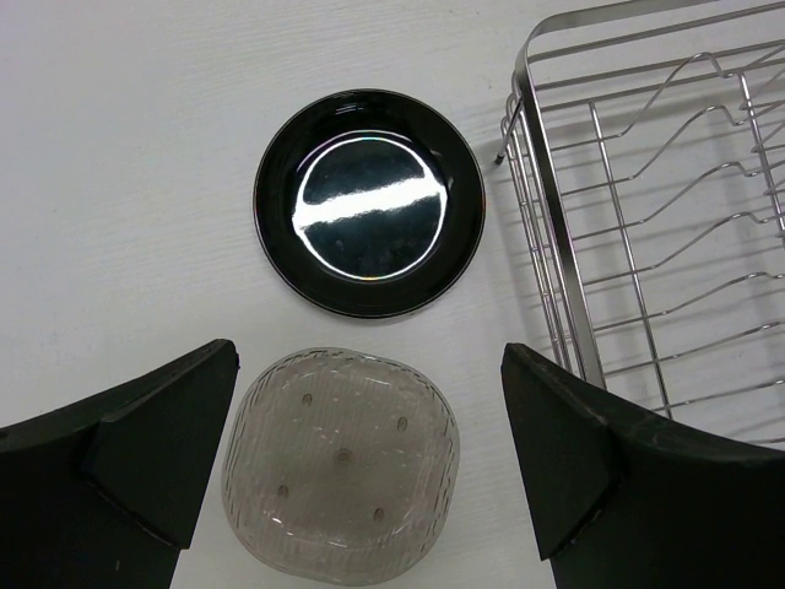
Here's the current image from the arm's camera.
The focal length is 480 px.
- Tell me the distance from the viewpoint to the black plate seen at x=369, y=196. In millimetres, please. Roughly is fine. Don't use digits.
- Three hundred twenty-one millimetres
